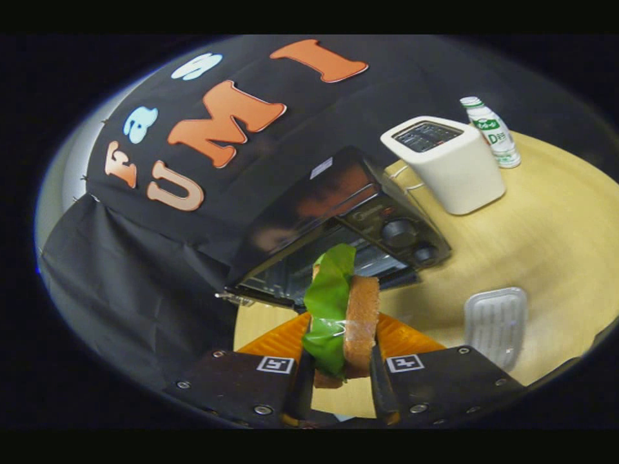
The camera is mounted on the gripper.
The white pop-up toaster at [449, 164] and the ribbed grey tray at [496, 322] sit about 9 in from each other.
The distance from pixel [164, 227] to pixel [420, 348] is 47 in.
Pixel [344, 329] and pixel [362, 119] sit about 24 in from each other.
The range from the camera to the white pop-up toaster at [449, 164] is 8 in.
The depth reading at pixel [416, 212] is 8 in.
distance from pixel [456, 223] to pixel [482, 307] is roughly 6 in
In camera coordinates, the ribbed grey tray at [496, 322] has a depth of 6 in.
